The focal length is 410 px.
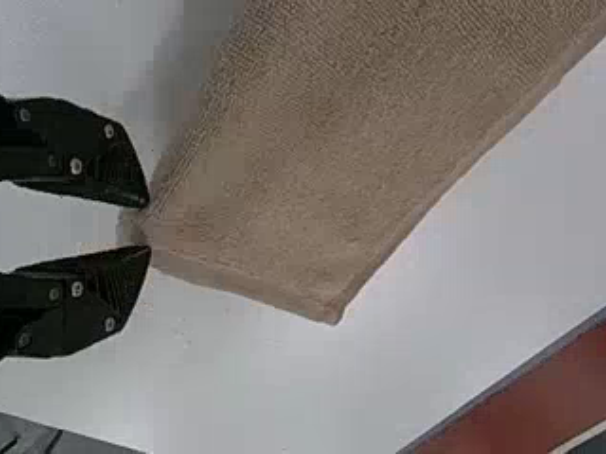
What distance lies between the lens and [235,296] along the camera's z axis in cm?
27.6

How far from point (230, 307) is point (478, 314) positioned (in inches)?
7.67

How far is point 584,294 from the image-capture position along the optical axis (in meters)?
0.337

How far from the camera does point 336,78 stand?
0.659 ft

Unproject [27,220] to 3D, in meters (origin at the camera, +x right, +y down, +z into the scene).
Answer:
(-0.153, -0.004, 0.221)

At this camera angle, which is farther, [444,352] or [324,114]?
[444,352]

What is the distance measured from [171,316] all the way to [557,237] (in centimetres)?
27.7

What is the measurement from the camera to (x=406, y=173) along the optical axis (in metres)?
0.241

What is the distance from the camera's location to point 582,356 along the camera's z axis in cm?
192.8

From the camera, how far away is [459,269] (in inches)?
11.77

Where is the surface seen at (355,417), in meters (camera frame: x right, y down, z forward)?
(0.047, 0.174, 0.377)

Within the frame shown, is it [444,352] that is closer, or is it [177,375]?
[177,375]

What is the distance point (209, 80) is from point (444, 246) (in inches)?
7.39

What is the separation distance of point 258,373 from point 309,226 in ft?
0.469

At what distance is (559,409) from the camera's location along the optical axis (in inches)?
84.87

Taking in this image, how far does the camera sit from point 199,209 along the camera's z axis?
0.736 ft

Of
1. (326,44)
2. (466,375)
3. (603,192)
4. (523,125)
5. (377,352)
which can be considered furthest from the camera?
(466,375)

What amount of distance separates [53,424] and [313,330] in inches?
8.62

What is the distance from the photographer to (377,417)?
38.3 cm

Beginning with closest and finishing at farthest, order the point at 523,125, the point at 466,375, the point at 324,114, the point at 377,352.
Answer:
the point at 324,114 → the point at 523,125 → the point at 377,352 → the point at 466,375

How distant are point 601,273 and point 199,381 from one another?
0.324m

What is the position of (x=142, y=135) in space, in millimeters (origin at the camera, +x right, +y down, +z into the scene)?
(-83, -47, 209)

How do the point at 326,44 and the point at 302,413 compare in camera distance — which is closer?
the point at 326,44
